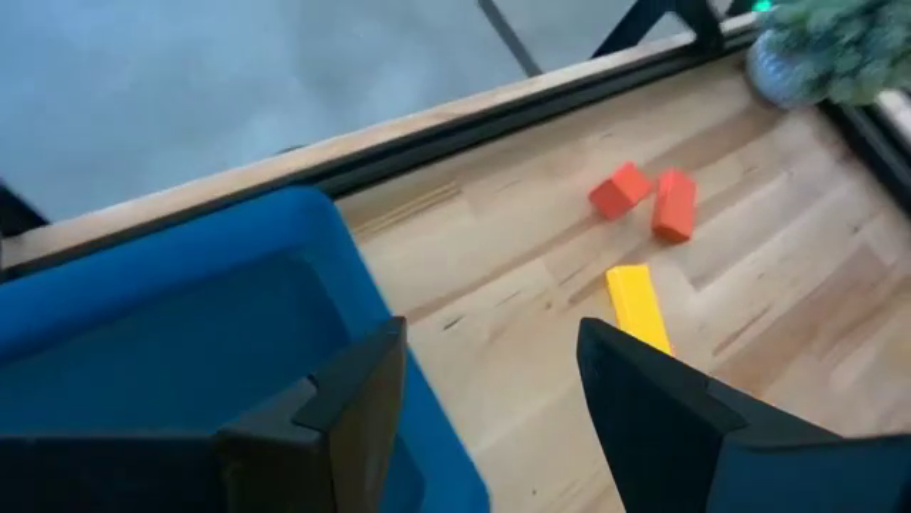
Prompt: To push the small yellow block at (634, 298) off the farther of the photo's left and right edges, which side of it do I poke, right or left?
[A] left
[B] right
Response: B

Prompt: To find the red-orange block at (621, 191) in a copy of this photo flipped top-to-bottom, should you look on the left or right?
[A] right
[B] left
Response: A

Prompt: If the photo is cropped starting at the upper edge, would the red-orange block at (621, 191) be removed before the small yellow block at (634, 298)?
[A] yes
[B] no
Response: A

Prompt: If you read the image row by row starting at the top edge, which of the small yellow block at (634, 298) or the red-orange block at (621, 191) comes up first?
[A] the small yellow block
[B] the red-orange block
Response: B

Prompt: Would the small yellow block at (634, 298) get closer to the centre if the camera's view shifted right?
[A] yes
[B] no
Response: A

